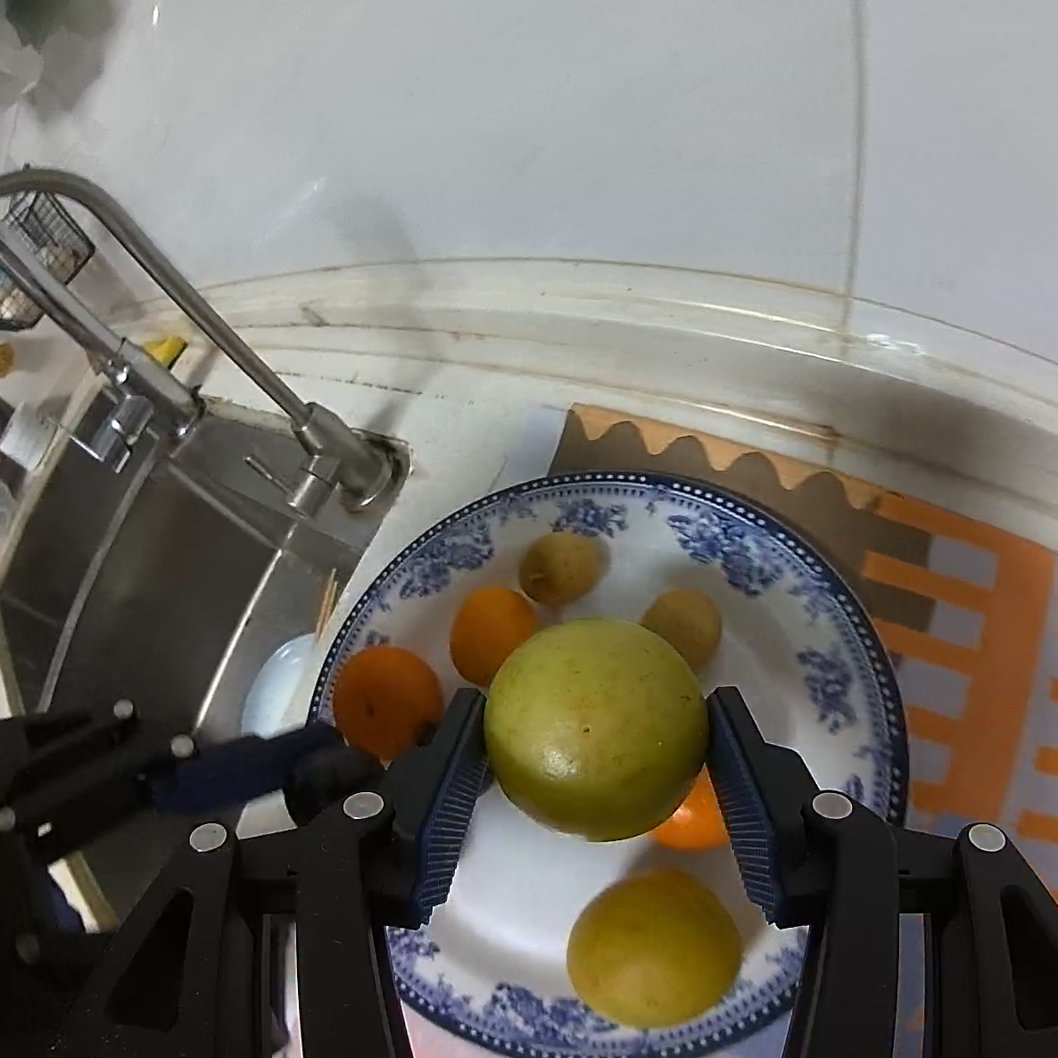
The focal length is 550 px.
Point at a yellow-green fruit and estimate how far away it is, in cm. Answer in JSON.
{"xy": [595, 717], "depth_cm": 9.6}
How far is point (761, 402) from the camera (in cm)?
21.3
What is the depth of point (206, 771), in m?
0.108
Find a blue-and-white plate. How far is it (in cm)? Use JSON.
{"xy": [481, 971], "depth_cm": 14.5}
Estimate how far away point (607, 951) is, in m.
0.113
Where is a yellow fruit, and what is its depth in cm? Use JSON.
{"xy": [566, 564], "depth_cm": 18.9}
